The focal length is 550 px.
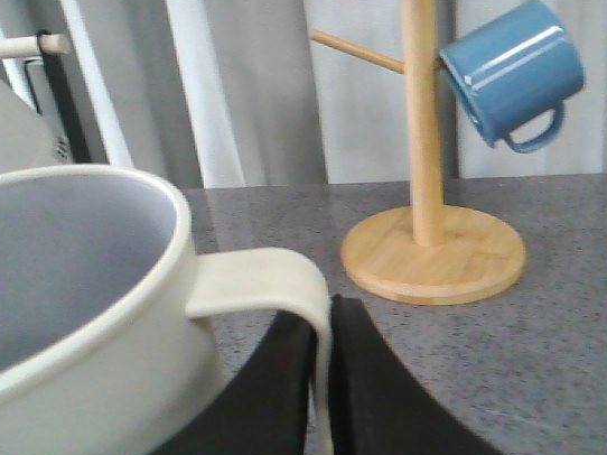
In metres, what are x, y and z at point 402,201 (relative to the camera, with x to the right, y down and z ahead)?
(0.092, -0.024, 0.506)

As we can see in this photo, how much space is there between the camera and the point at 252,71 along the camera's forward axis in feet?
1.81

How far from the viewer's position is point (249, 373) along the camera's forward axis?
0.08 m

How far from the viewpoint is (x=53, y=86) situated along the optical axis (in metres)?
0.42

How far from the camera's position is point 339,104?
1.740ft

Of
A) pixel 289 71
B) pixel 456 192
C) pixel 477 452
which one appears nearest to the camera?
pixel 477 452

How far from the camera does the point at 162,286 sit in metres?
0.10

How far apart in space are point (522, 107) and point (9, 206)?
0.29 meters

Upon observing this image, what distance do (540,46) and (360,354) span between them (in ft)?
0.98

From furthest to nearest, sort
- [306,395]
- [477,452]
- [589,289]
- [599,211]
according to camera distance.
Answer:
[599,211] > [589,289] > [306,395] > [477,452]

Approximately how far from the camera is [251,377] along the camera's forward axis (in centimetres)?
8.3

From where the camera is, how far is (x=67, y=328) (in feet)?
0.50

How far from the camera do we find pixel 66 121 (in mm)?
433

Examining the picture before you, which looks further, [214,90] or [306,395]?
[214,90]

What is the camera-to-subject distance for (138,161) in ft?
1.98

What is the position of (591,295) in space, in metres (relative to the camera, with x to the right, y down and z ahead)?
(0.181, 0.042, 0.345)

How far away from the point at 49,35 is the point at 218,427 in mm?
396

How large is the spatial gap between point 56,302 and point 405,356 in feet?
0.70

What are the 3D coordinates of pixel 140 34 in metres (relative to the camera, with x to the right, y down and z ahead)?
(-0.164, -0.195, 0.558)

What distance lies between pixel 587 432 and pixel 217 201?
0.39 m

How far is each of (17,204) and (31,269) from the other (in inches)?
0.70

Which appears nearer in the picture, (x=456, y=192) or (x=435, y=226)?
(x=435, y=226)
